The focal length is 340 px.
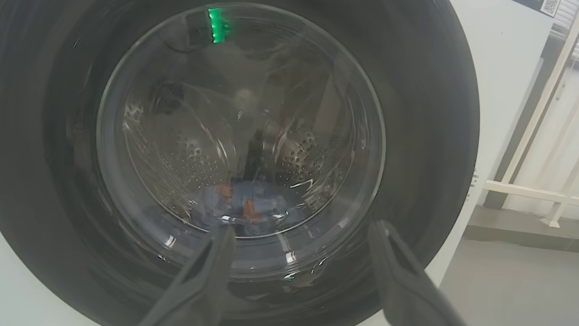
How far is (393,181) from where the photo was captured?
377 mm

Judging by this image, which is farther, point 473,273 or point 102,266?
point 473,273

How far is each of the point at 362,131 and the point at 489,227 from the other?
1343 millimetres

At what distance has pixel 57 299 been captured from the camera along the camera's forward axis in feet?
1.269

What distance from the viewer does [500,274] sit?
1.163 meters

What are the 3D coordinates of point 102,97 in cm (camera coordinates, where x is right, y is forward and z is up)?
(-17.8, 33.9, 6.2)

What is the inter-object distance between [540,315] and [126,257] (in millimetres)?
1202

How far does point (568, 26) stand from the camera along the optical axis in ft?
4.258

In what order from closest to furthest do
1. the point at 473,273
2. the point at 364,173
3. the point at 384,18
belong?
the point at 384,18 → the point at 364,173 → the point at 473,273

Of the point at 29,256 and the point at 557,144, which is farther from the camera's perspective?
the point at 557,144

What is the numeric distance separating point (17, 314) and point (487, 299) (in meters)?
1.169

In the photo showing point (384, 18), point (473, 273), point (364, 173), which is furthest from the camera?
point (473, 273)

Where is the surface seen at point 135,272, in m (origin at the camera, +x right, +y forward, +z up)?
(-0.165, 0.364, -0.118)

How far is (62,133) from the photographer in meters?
0.322

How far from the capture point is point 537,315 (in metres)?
0.959

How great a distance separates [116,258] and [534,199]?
186.3 cm

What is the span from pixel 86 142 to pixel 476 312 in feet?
3.503

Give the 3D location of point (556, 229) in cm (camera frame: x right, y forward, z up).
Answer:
(127.7, 148.3, -31.4)

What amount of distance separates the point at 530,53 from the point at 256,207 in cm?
39.9

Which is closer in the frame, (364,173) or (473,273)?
(364,173)

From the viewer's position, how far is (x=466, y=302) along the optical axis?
0.970 metres

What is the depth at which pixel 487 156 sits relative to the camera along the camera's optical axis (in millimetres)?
399

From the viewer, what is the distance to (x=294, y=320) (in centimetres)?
40.4
